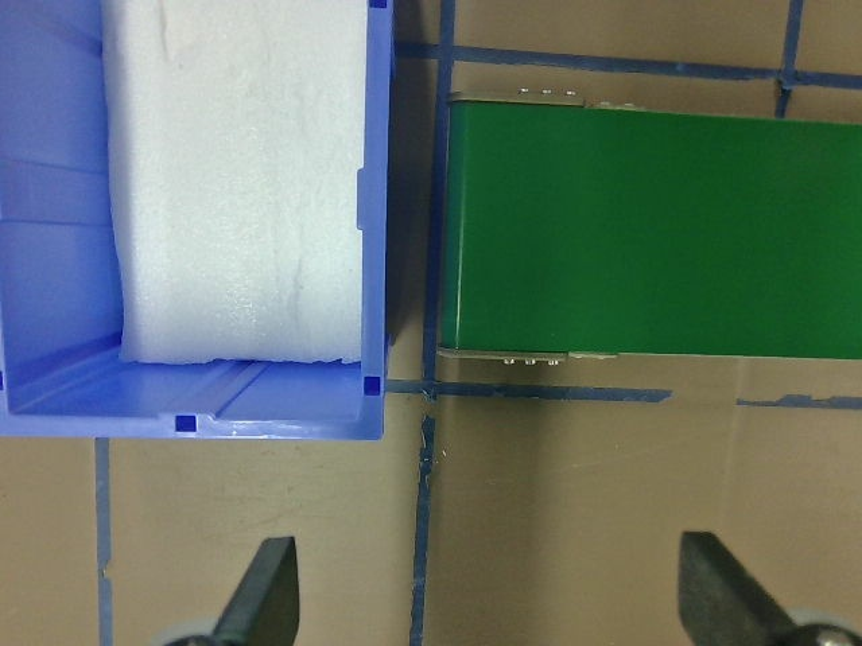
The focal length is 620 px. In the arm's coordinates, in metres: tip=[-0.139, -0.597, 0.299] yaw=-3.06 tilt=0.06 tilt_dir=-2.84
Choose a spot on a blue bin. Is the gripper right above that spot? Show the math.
Blue bin: at (68, 384)
Spot straight below the gripper: (431, 361)
Gap right in the image ≈ -0.217 m
Gap up in the image ≈ 0.007 m (as if seen from straight overhead; perspective puts the point's pixel below the landing spot)
Image right, in the arm's axes = (cos(yaw), sin(yaw)) = (cos(-3.06), sin(-3.06)) = (-0.997, -0.082)
Image up, in the arm's axes = (-sin(yaw), cos(yaw)) = (0.082, -0.997)
Move = gap right × image right + gap up × image up = -0.217 × (-0.997, -0.082) + 0.007 × (0.082, -0.997) = (0.217, 0.011) m
New position = tip + move = (-0.139, -0.597) + (0.217, 0.011) = (0.078, -0.586) m
Distance to move = √(0.217² + 0.011²) = 0.217 m
Lined up (within 0.02 m)? 0.217 ≥ 0.02, so no
